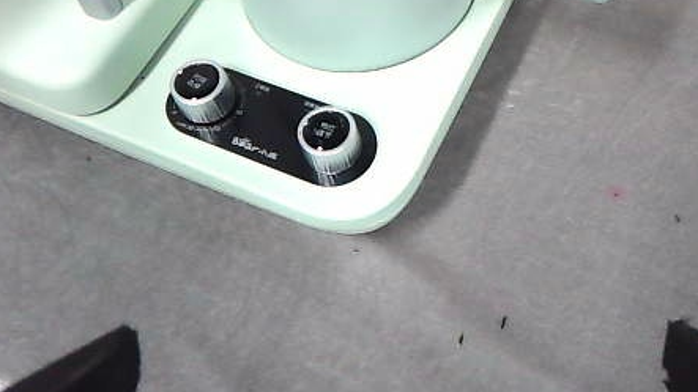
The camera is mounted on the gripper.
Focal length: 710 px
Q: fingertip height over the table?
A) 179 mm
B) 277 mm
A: B
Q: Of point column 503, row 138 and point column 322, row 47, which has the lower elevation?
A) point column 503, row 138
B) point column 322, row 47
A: A
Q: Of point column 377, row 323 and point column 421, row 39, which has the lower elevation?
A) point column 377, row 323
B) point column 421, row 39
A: A
